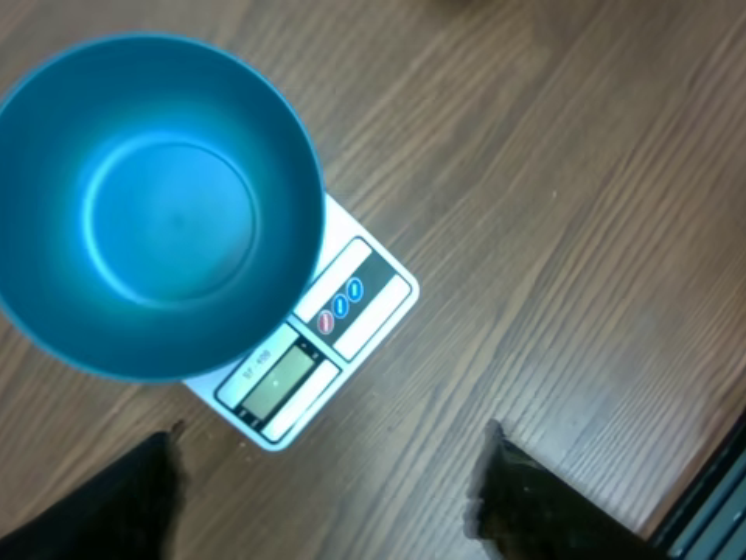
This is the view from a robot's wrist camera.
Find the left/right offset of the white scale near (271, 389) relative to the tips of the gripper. left 4.3 cm
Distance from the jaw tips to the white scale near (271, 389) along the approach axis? 19.6 cm
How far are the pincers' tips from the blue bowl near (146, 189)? 25.5 cm
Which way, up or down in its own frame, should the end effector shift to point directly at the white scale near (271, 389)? down
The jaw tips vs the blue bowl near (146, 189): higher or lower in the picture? lower
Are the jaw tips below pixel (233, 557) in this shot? no
